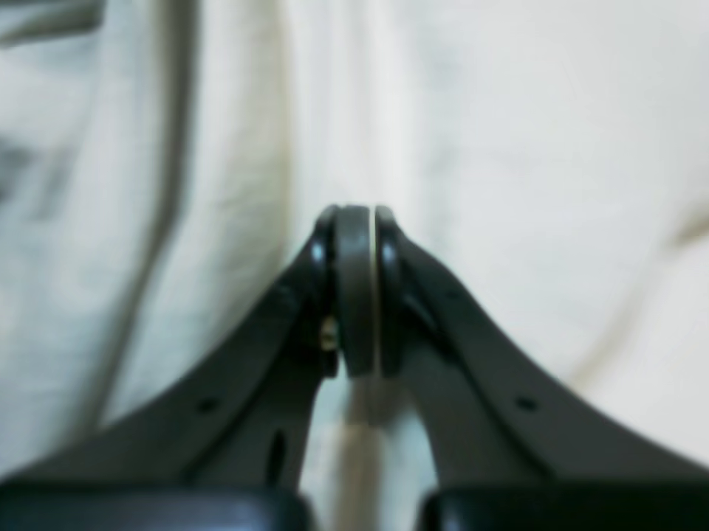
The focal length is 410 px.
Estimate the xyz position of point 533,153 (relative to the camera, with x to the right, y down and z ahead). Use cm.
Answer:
(6.0, -3.8, 13.3)

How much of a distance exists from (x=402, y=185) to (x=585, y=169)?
6.0 centimetres

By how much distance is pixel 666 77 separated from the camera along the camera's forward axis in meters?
0.125

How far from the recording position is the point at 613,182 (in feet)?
0.414

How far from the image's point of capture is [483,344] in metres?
0.069

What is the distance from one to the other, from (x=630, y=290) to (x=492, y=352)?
0.080 metres

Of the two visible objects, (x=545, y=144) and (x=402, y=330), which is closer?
(x=402, y=330)

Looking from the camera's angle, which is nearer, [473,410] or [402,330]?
[473,410]

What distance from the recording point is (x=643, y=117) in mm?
126

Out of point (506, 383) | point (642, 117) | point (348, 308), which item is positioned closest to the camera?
point (506, 383)

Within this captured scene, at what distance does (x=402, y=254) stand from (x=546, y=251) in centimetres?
5.9

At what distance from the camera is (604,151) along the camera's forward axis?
128 mm

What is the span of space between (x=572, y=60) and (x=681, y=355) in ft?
0.326

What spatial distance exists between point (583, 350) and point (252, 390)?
102 mm

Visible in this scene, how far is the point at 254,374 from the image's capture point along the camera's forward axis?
2.56 inches

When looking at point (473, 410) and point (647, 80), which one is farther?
point (647, 80)

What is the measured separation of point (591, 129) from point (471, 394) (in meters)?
0.110

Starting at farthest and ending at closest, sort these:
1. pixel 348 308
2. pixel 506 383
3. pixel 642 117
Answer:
pixel 642 117 → pixel 348 308 → pixel 506 383

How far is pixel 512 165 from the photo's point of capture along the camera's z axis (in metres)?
0.134

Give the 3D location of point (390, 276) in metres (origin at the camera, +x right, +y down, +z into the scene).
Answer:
(0.008, 0.003, 0.093)

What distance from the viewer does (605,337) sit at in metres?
0.119

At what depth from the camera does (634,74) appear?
128 mm

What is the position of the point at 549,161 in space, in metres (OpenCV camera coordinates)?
(0.065, -0.034, 0.131)
